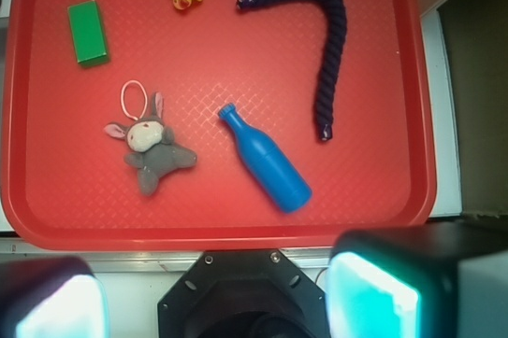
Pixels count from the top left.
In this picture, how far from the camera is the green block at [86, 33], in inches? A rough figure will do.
12
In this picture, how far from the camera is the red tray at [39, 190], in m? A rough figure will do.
0.29
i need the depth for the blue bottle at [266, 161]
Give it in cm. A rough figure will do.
28
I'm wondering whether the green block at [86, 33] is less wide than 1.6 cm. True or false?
false
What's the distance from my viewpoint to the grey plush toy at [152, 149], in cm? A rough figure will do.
29
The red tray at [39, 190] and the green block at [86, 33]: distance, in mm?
161
